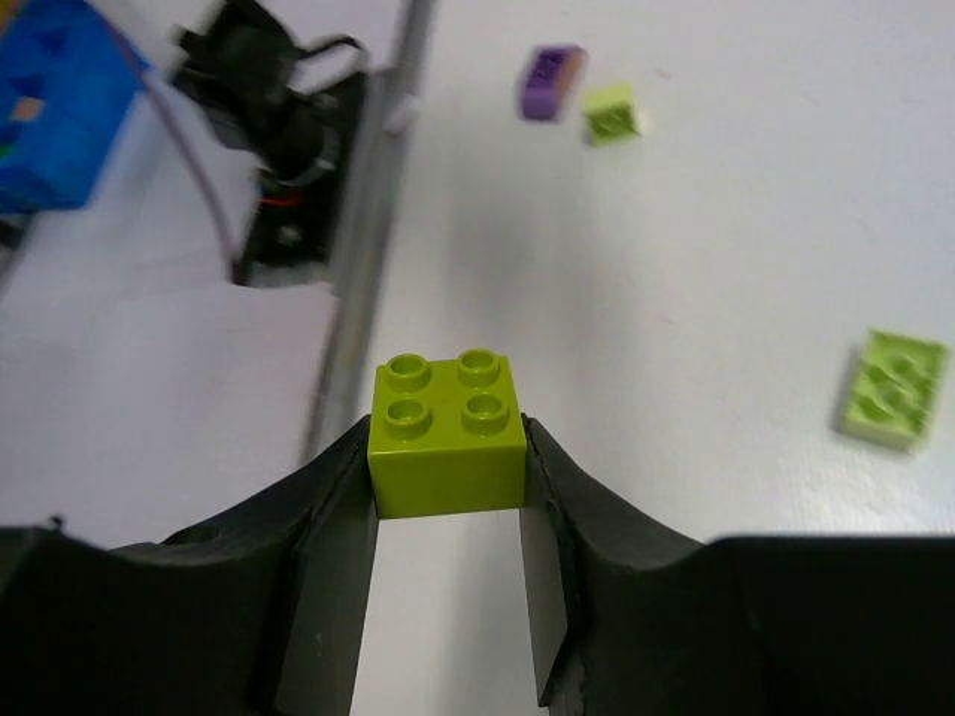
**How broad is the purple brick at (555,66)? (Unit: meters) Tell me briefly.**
About 0.036 m, judging by the image.

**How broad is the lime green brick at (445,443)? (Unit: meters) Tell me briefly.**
About 0.032 m, judging by the image.

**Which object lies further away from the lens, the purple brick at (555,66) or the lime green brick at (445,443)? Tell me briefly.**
The purple brick is the more distant one.

